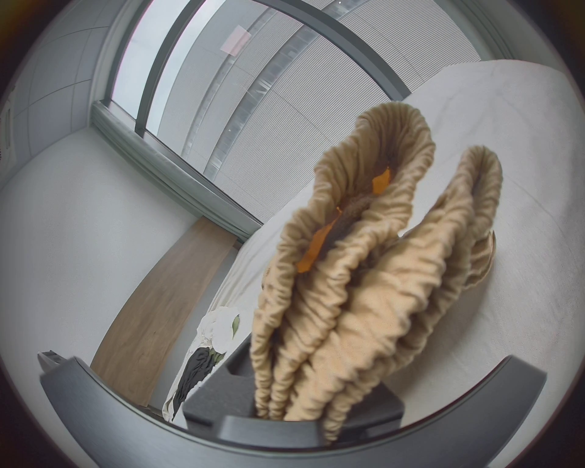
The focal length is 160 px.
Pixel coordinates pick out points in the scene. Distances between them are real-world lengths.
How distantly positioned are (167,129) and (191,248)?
1.033 metres

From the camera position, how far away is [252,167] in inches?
43.05

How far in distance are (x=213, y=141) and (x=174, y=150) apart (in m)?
0.457

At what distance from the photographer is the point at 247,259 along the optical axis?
0.894m

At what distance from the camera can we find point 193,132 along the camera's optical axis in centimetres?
99.2

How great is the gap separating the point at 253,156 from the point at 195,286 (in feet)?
3.298

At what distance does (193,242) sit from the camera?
1135 millimetres

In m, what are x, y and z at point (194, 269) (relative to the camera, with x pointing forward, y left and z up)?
(1.033, 0.709, -0.251)

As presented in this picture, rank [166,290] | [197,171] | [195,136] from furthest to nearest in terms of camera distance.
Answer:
[197,171], [195,136], [166,290]

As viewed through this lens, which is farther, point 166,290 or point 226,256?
point 226,256

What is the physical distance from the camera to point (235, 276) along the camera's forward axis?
86.7cm

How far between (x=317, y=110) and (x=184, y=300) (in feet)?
4.760

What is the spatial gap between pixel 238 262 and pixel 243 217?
412mm

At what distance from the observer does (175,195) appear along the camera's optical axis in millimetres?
1184

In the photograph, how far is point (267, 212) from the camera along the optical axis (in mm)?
1324

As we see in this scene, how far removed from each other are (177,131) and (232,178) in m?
0.671

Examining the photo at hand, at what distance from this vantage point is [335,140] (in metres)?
0.856

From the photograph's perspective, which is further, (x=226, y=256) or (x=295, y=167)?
(x=226, y=256)

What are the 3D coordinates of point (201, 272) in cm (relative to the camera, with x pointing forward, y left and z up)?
(105.6, 66.5, -27.6)

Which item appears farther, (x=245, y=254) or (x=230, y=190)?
(x=230, y=190)

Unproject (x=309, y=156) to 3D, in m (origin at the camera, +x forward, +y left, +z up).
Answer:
(0.962, -0.115, 0.509)

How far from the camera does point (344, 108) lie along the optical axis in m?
0.727

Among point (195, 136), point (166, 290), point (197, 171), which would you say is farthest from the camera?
point (197, 171)
